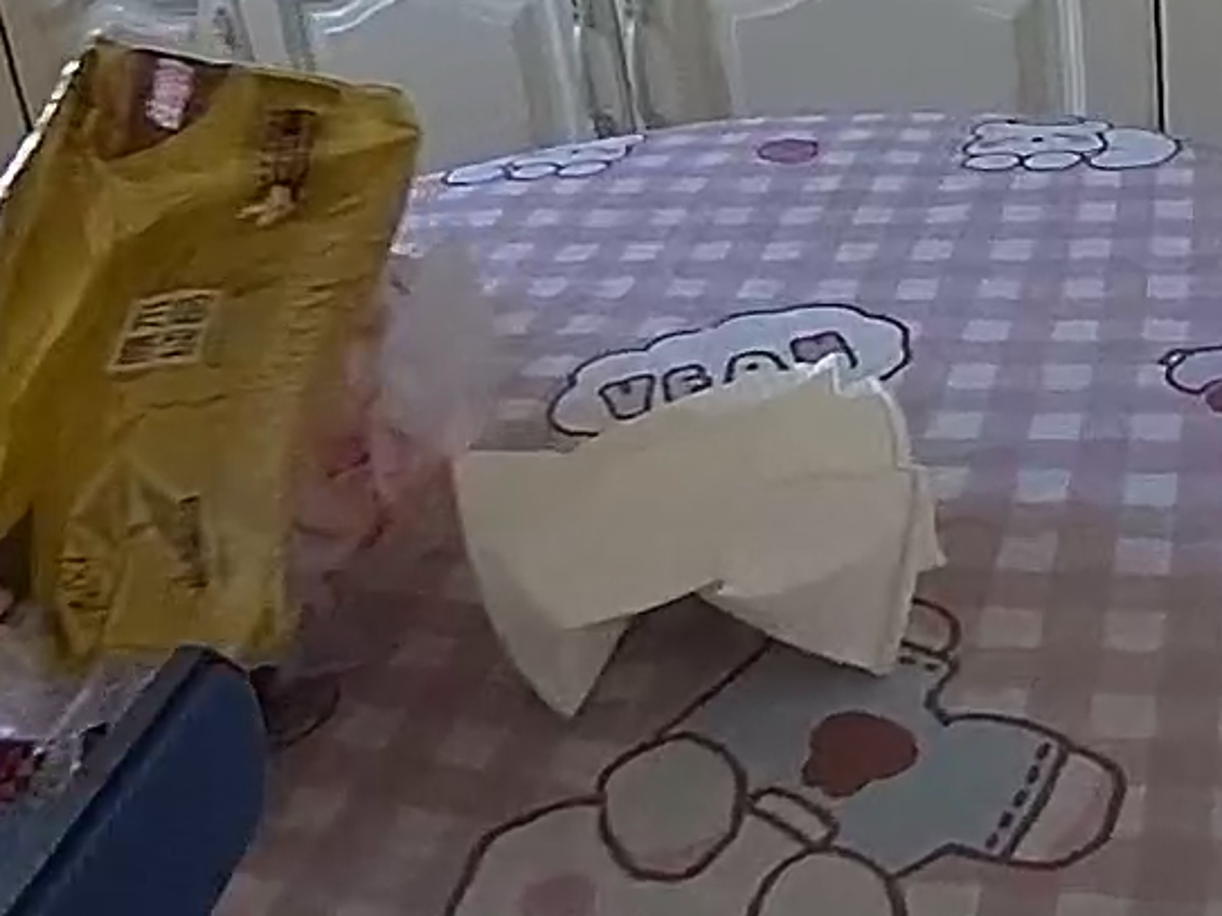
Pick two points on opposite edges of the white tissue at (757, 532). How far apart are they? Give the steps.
Real span: about 8.5 cm
Opposite edges: (475, 582), (930, 502)
Span in pixels = sqrt((930 - 475)^2 + (582 - 502)^2) = 462 px
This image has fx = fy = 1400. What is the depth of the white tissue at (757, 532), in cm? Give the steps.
Distance from the camera = focal length * real span / span in pixels = 1400 * 8.5 / 462 = 25.8 cm
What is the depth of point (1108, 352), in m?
0.359
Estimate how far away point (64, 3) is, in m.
1.272
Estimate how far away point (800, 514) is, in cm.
25.2
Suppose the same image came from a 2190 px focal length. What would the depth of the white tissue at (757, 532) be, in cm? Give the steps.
Distance from the camera = focal length * real span / span in pixels = 2190 * 8.5 / 462 = 40.3 cm
